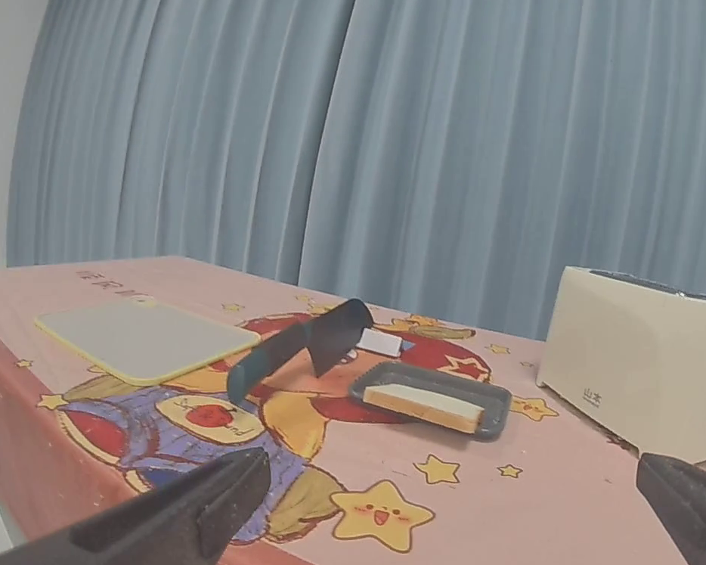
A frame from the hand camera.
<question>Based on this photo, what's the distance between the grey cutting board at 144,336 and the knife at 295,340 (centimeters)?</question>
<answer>Roughly 21.6 centimeters in a straight line.</answer>
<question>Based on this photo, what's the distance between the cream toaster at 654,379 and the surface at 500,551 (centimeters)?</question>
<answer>Roughly 21.0 centimeters in a straight line.</answer>
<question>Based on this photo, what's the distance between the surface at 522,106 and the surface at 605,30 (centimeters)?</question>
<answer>Roughly 37.1 centimeters in a straight line.</answer>
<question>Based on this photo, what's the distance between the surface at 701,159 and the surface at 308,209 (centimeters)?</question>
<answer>Roughly 130.1 centimeters in a straight line.</answer>
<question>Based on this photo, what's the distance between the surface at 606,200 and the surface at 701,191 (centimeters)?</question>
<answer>Roughly 30.4 centimeters in a straight line.</answer>
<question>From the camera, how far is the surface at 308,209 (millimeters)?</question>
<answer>Close to 1403 millimeters.</answer>
